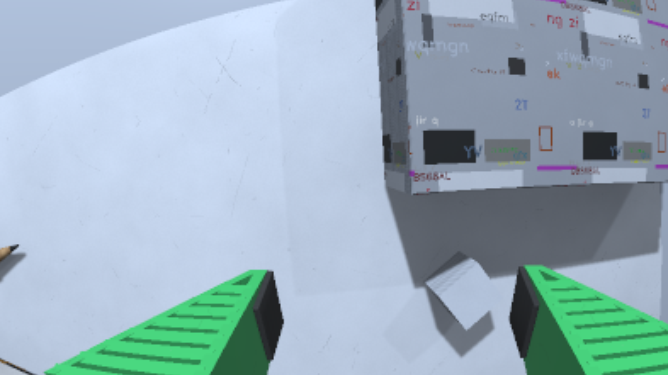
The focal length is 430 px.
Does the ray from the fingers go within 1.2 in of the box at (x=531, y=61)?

no

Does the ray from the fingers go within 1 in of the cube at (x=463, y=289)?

no

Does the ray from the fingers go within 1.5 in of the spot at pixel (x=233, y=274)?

no

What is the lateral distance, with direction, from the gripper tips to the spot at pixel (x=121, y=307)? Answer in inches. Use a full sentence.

For the fingers to line up with the spot at pixel (x=121, y=307), the hand should shift 5.5 in left.

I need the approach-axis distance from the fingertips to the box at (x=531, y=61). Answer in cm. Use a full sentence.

In the gripper's forward direction, the gap from the tips to the box at (x=531, y=61) measures 9.4 cm.

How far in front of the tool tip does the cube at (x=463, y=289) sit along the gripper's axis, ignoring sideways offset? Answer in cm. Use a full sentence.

Depth-wise, along the approach, the cube at (x=463, y=289) lies in front of the fingers by 7.8 cm.

